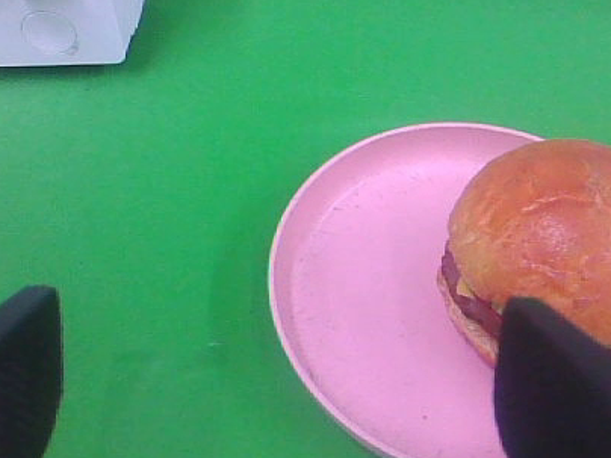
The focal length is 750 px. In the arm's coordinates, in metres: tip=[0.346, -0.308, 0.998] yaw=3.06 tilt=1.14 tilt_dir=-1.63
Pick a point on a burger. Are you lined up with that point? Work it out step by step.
Burger: pixel (575, 242)
Where the gripper would land if lowered vertically: below the picture
Offset right in the picture: about 0.107 m
Offset up in the picture: about 0.113 m
Picture right, in the arm's axes = (cos(yaw), sin(yaw)) = (cos(3.06), sin(3.06)) = (-0.997, 0.082)
Picture up, in the arm's axes = (-sin(yaw), cos(yaw)) = (-0.082, -0.997)
Move = offset right * picture right + offset up * picture up = 0.107 * (-0.997, 0.082) + 0.113 * (-0.082, -0.997) = (-0.116, -0.104) m
New position = tip + move = (0.346, -0.308) + (-0.116, -0.104) = (0.230, -0.412) m
Distance to move = sqrt((-0.116)^2 + (-0.104)^2) = 0.156 m
Lined up (within 0.02 m)? 0.156 >= 0.02, so no
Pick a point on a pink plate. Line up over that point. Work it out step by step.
Pink plate: pixel (371, 297)
Where the gripper would land if lowered vertically: below the picture
Offset right in the picture: about 0.039 m
Offset up in the picture: about 0.158 m
Picture right, in the arm's axes = (cos(yaw), sin(yaw)) = (cos(3.06), sin(3.06)) = (-0.997, 0.082)
Picture up, in the arm's axes = (-sin(yaw), cos(yaw)) = (-0.082, -0.997)
Move = offset right * picture right + offset up * picture up = 0.039 * (-0.997, 0.082) + 0.158 * (-0.082, -0.997) = (-0.052, -0.154) m
New position = tip + move = (0.346, -0.308) + (-0.052, -0.154) = (0.294, -0.462) m
Distance to move = sqrt((-0.052)^2 + (-0.154)^2) = 0.163 m
Lined up before moving (within 0.02 m)? 0.163 >= 0.02, so no
